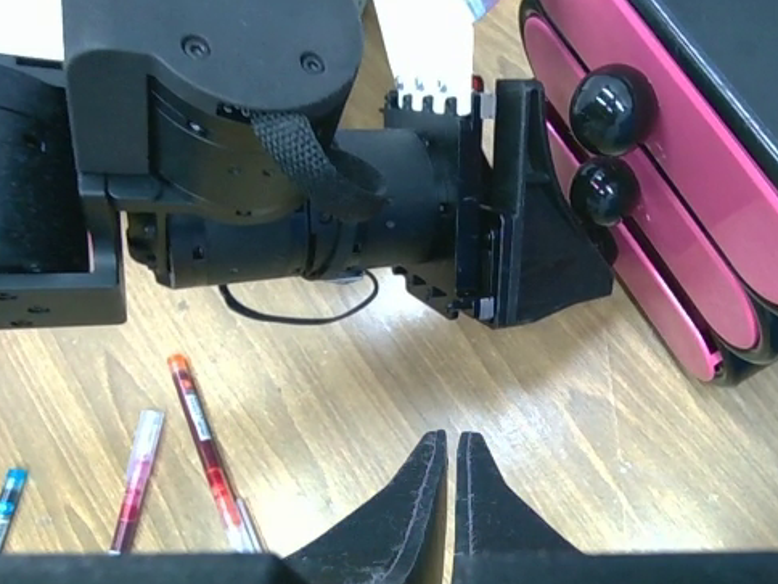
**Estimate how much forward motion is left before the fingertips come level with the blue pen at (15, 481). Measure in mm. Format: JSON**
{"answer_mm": 113}

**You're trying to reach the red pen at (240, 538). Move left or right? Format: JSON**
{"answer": "left"}

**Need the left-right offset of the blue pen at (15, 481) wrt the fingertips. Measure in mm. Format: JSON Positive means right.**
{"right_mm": -278}

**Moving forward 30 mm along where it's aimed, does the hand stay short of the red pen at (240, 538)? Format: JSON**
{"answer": true}

